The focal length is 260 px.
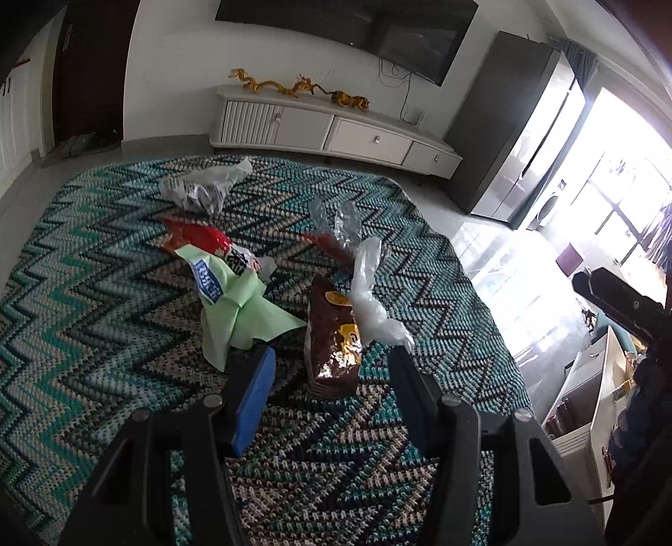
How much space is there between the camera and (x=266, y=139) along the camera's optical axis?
118.2 cm

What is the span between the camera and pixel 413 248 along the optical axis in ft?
1.061

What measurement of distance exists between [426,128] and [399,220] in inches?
76.92

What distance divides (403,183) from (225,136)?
129.4 centimetres

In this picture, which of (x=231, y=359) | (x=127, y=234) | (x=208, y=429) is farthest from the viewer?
(x=127, y=234)

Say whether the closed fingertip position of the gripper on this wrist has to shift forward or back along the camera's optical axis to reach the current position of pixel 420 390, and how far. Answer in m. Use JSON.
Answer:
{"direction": "back", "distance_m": 0.048}

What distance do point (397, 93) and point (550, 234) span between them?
10.294ft

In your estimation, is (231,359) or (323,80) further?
(323,80)

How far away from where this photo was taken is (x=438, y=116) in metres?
1.678

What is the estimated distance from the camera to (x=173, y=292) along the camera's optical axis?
7.21 inches

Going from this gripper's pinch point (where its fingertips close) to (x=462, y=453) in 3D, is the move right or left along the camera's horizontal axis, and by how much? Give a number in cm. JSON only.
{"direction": "right", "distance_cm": 3.5}

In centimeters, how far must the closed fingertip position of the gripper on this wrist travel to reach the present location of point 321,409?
6.2

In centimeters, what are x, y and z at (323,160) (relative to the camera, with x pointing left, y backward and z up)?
(6.1, -156.4, 80.2)

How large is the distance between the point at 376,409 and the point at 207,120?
5.370 feet

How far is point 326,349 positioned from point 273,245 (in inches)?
5.43

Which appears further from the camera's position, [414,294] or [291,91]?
[291,91]

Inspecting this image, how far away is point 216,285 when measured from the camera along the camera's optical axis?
0.162 meters

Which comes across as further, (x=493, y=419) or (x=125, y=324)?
(x=125, y=324)

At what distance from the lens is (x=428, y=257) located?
0.323 meters

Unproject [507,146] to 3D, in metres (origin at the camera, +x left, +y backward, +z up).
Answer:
(-1.296, -1.392, 1.013)

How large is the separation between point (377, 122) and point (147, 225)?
151.5 centimetres

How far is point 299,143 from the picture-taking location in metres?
1.277

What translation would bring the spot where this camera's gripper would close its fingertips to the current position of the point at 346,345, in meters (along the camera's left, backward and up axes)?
(-0.009, -0.027, -0.004)

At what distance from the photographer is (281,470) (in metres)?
0.128

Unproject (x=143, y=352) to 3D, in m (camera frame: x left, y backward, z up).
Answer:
(0.137, -0.144, -0.050)

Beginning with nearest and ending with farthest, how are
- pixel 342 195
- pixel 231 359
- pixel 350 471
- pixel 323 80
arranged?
pixel 350 471 → pixel 231 359 → pixel 342 195 → pixel 323 80

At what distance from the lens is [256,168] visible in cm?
33.6
